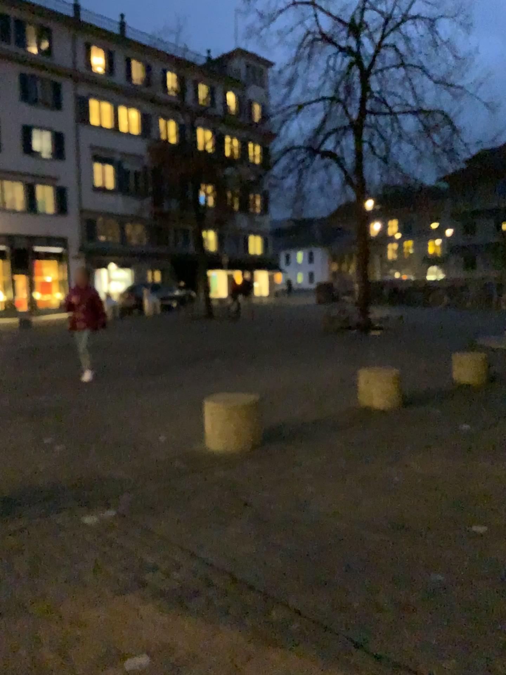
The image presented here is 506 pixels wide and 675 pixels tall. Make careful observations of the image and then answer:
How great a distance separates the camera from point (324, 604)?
8.03 feet

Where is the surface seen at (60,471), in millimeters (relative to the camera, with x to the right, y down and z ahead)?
(-1407, 1043, 4160)

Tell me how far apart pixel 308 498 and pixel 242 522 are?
57 cm

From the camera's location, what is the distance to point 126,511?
3441 mm

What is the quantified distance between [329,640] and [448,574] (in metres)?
0.82

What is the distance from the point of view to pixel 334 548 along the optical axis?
297 cm

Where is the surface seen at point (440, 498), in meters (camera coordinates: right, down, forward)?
(1.22, 1.09, 3.67)

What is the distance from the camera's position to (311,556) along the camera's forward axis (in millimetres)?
2881

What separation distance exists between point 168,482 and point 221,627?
1.79 m

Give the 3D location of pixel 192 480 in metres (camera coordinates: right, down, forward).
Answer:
(-0.43, 1.07, 4.04)

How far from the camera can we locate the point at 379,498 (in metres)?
3.68

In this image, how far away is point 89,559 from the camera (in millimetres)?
2832

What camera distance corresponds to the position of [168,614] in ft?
7.70

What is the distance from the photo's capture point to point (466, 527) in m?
3.23

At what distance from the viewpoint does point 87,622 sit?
7.51 feet
